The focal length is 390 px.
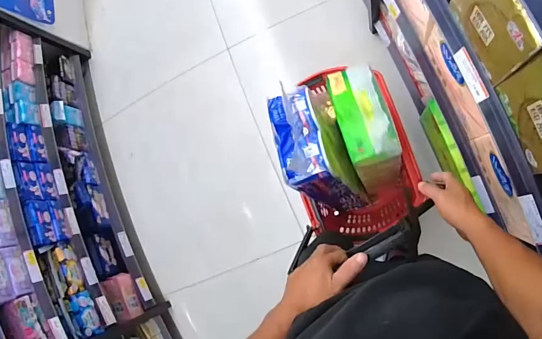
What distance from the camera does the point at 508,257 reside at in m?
0.413

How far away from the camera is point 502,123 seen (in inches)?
21.18

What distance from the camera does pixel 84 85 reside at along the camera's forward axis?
1.656 m

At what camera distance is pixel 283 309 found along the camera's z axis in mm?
507

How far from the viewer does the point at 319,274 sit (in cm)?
52.1

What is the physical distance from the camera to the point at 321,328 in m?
0.378

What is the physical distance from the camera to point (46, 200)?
1.163 metres

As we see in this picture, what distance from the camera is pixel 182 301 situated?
1.757 m
